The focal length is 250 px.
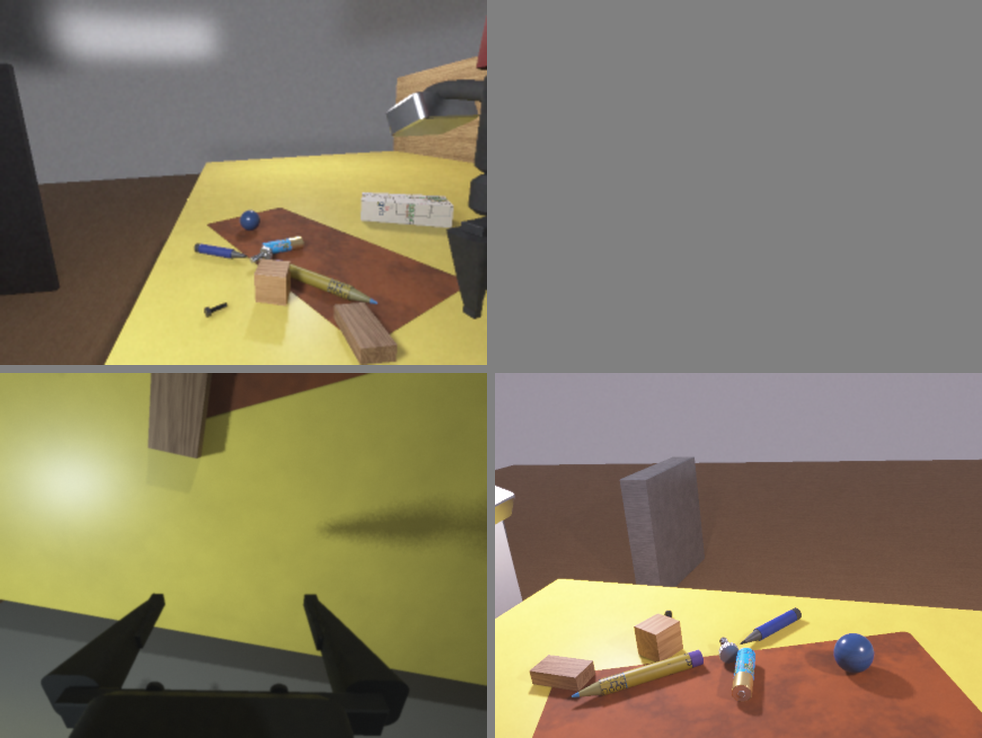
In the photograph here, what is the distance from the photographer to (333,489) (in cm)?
20.0

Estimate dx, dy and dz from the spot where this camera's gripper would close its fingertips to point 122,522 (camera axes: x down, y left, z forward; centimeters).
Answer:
(-5.0, 9.7, 8.6)

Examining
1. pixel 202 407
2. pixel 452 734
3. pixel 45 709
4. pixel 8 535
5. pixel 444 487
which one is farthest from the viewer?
pixel 452 734

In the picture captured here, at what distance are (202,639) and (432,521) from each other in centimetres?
33.1

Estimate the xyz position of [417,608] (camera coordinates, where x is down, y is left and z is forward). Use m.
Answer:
(0.051, -0.166, 0.244)

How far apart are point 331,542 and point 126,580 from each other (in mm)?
189

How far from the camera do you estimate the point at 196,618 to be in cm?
25.6

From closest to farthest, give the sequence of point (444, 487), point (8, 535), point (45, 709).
point (444, 487)
point (8, 535)
point (45, 709)

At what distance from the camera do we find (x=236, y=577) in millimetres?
235

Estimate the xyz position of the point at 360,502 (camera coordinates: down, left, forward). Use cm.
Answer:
(-4.2, -9.3, 20.4)

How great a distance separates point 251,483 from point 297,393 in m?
0.07

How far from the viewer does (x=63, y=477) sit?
20.1 cm

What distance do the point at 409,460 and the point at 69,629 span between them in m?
0.45

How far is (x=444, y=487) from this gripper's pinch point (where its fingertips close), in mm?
190

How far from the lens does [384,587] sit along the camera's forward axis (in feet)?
0.77

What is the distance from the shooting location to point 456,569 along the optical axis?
8.90 inches

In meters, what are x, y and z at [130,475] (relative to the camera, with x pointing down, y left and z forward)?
(-0.062, 0.088, 0.199)

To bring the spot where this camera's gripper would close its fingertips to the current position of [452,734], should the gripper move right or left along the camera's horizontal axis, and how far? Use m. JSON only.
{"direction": "right", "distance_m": 0.283}

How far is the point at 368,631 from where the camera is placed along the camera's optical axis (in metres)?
0.26

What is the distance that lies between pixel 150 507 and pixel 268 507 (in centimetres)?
9.7

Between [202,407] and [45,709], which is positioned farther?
[45,709]

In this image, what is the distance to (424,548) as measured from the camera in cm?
21.8

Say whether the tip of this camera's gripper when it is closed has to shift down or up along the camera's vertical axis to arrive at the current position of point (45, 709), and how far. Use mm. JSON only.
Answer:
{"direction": "down", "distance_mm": 139}

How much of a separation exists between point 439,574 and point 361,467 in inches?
4.93

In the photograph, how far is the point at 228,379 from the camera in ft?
0.56

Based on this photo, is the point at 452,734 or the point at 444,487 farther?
the point at 452,734

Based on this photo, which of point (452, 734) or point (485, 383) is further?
point (452, 734)
